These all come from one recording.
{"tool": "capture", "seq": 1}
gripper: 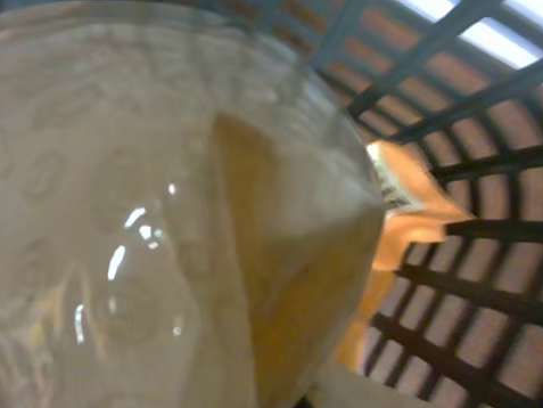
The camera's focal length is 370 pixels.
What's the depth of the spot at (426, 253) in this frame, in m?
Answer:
Approx. 0.226 m.
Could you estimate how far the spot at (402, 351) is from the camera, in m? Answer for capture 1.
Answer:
Approx. 0.199 m.
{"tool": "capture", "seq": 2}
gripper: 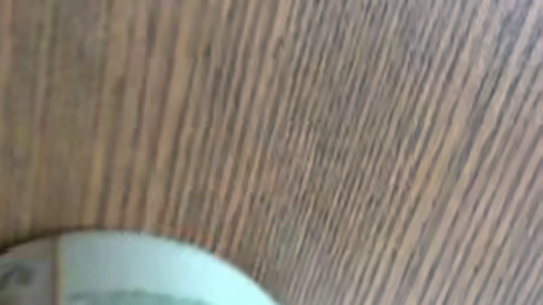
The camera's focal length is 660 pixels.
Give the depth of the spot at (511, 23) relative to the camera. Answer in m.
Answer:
Approx. 0.101 m.
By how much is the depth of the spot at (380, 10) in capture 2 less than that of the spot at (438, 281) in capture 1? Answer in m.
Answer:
0.108 m.
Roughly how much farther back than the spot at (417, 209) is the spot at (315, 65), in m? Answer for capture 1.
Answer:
Approx. 0.035 m.
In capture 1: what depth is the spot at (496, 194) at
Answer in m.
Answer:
Approx. 0.191 m.
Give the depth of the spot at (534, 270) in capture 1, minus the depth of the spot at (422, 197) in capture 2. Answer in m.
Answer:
0.051 m.
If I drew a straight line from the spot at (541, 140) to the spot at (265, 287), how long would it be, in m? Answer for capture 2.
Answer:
Approx. 0.048 m.
